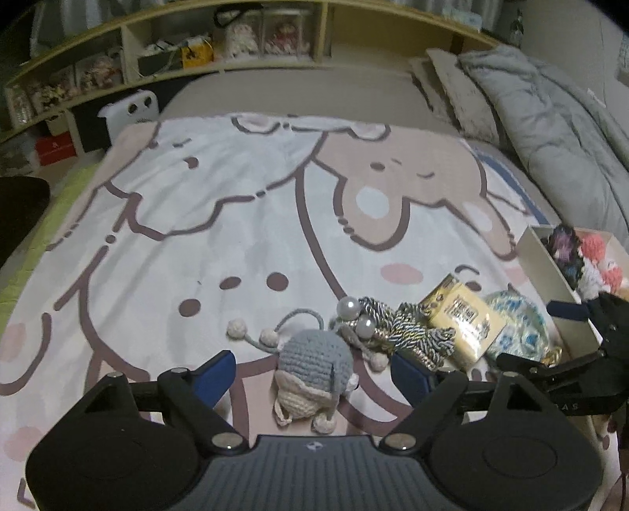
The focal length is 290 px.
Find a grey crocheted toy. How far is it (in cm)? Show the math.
Pixel: (315, 364)
Edges: (275, 380), (344, 341)
Apparent span = √((344 - 275)² + (380 - 341)²) = 79 px
Physical span ≈ 5.1 cm
Depth = focal length · physical span / apparent span = 290 · 5.1 / 79 = 18.7 cm
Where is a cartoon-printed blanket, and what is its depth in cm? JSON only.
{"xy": [201, 224], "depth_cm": 29.7}
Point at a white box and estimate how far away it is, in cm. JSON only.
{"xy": [536, 263], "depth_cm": 29.2}
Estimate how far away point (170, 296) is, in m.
0.23
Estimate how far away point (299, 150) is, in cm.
41.5
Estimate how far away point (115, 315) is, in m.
0.21
